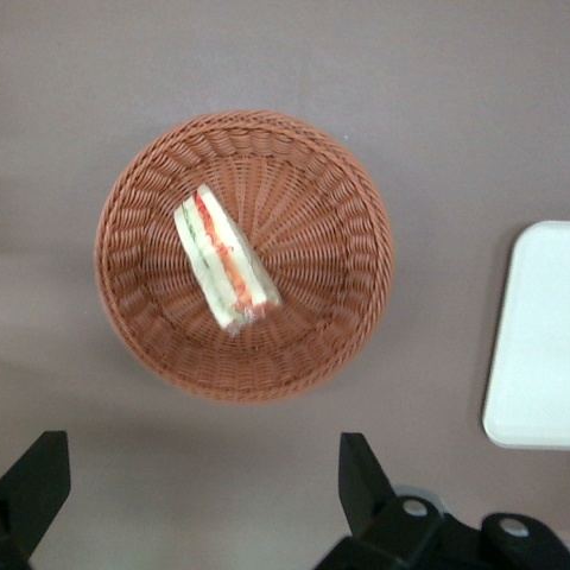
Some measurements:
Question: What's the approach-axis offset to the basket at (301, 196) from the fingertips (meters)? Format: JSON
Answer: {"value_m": 0.332}

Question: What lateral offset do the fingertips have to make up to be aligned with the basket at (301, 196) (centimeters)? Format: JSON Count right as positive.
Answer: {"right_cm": 7.5}

